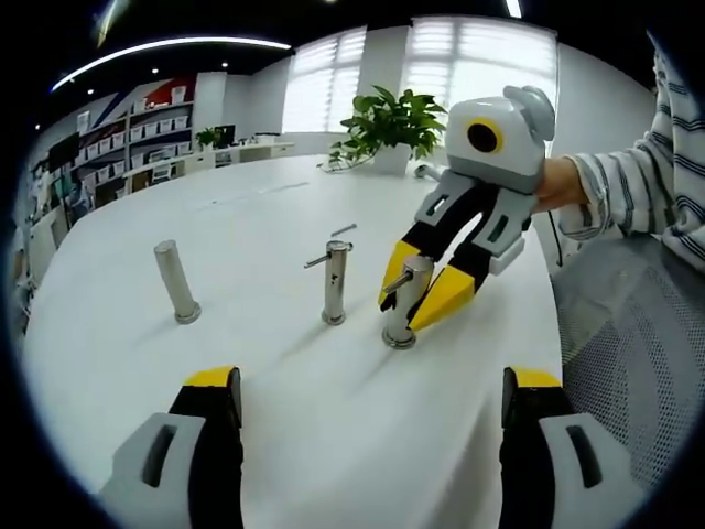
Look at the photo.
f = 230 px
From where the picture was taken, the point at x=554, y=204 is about 16.6 centimeters away.
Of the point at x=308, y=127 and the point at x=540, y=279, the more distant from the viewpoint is the point at x=308, y=127.
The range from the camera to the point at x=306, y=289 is 20.5 centimeters.
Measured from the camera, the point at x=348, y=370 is 14.0 centimeters away.
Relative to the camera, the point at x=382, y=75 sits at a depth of 216.6 centimeters.
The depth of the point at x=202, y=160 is 201.4 centimeters.
